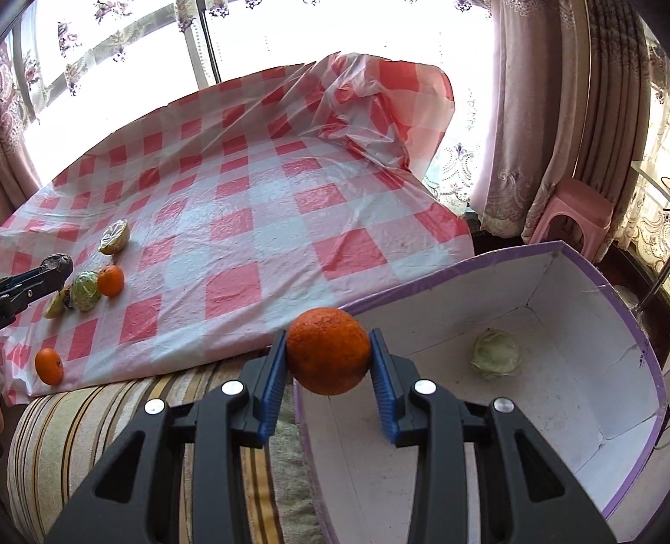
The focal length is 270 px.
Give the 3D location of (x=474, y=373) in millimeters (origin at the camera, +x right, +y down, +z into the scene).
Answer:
(155, 112, 253)

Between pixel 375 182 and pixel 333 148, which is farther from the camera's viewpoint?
pixel 333 148

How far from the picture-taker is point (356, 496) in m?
0.181

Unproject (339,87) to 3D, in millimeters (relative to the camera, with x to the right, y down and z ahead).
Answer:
(8, -298, 360)

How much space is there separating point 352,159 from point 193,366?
1.172 feet

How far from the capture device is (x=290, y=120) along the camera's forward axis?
0.504m

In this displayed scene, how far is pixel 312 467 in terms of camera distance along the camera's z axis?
0.408ft

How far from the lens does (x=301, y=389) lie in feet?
0.524

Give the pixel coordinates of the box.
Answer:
(592,425)

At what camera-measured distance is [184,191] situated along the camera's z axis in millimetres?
420

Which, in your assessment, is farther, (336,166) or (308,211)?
(336,166)

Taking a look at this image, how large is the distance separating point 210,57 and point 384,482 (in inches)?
36.10

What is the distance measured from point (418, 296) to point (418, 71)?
326 mm

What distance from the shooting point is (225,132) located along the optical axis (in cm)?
52.3

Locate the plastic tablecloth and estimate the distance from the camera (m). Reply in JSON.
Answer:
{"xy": [252, 212], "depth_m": 0.321}

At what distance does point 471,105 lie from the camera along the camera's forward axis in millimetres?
756

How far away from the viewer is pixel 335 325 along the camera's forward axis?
10.4cm

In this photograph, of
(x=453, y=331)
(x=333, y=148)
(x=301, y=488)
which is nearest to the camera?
(x=301, y=488)

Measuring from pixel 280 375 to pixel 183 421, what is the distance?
0.041 metres
